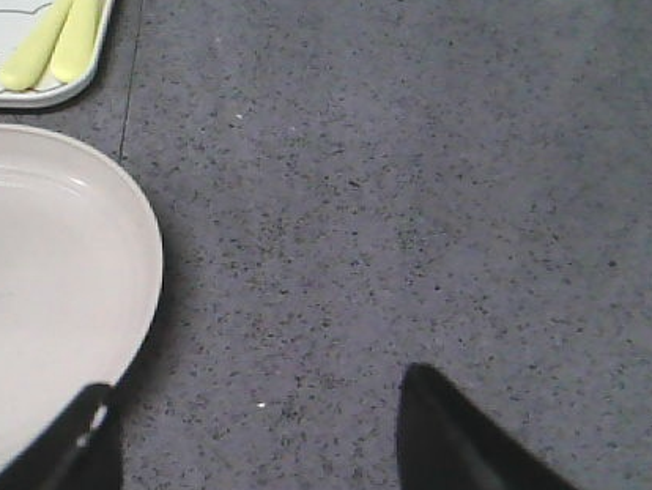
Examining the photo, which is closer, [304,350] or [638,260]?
[304,350]

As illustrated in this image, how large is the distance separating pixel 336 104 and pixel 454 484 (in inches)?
14.35

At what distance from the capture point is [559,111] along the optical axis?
0.44 metres

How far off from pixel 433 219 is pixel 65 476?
0.32 meters

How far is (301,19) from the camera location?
491 mm

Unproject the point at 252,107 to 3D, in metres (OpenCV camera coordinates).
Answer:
(-0.041, -0.077, 0.434)

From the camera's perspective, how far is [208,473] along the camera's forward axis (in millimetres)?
297

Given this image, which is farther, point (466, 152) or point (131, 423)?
point (466, 152)

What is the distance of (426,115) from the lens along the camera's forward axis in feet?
1.43

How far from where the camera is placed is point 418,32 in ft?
1.59

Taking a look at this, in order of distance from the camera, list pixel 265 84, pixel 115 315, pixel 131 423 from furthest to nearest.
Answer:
1. pixel 265 84
2. pixel 115 315
3. pixel 131 423

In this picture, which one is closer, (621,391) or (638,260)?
(621,391)

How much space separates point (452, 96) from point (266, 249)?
154mm

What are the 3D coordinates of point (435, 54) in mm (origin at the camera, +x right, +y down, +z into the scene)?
(65, -115, 472)

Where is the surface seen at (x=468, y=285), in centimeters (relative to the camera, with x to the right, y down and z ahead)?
(6.4, 1.8, 36.2)

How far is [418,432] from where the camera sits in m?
0.10

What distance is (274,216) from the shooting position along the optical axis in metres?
0.38

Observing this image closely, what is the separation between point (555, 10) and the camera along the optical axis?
50.7 cm

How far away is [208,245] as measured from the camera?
36.8 centimetres

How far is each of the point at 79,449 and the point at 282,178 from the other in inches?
12.41

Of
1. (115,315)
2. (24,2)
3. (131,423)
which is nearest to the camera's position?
(131,423)

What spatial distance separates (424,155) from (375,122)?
0.116 feet

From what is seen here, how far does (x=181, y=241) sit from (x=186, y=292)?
0.100ft
